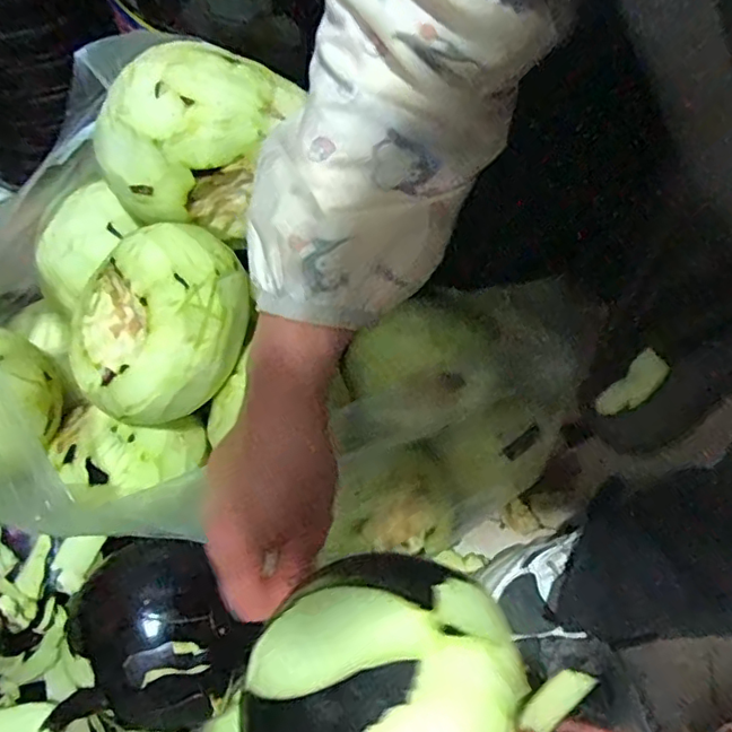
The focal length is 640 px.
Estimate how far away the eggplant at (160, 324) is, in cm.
42.7
